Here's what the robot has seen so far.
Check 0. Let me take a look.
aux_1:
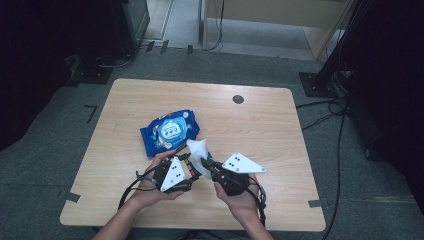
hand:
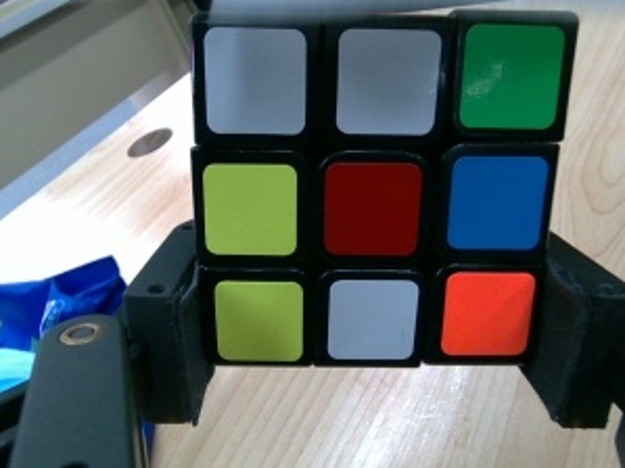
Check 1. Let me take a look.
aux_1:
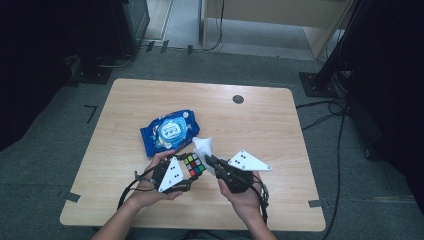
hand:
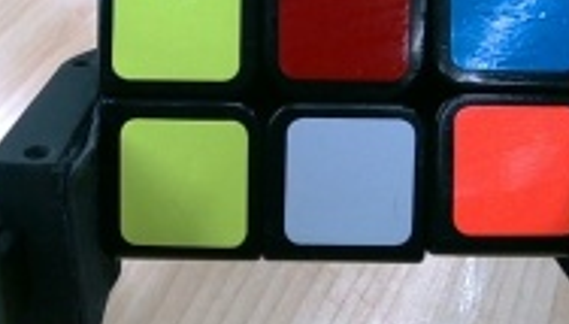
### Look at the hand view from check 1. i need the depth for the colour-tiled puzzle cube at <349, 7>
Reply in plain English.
It's about 7.9 cm away.

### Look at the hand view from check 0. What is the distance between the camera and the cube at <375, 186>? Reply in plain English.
I'd estimate 7.7 cm.

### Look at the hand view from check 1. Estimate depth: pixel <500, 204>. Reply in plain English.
Its depth is about 8.4 cm.

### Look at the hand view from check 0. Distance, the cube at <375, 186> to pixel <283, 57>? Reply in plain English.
Somewhere around 2.5 cm.

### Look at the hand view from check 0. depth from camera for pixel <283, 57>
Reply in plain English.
Depth: 7.1 cm.

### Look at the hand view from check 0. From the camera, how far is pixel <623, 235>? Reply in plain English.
Around 20.3 cm.

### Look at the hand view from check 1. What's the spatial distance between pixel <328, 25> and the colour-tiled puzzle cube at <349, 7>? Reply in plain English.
0.3 cm

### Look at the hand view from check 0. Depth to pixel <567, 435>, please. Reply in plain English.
I'd say 15.2 cm.

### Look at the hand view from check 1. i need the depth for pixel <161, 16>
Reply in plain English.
Approximately 7.8 cm.

